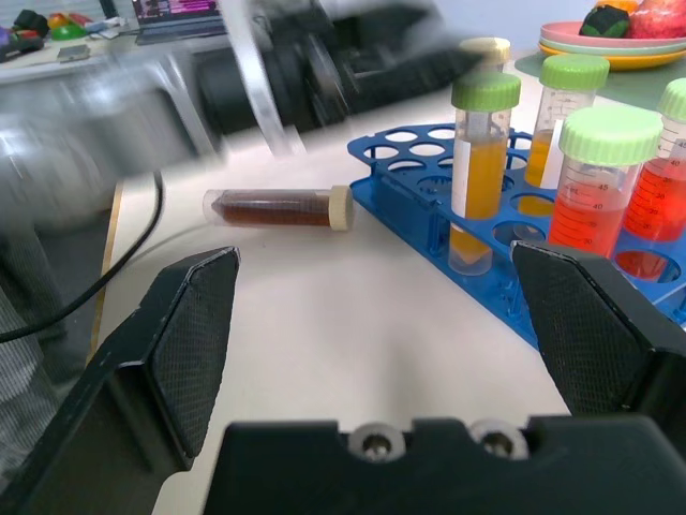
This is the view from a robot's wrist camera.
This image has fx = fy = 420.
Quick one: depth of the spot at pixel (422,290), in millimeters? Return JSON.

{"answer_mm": 254}

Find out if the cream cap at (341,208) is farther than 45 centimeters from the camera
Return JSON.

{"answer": false}

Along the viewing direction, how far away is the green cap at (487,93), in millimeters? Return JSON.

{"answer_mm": 197}

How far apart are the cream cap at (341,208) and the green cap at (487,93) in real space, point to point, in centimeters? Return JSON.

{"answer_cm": 12.9}

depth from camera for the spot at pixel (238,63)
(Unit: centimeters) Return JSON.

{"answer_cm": 18.8}

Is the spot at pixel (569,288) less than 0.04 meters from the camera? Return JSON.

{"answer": false}

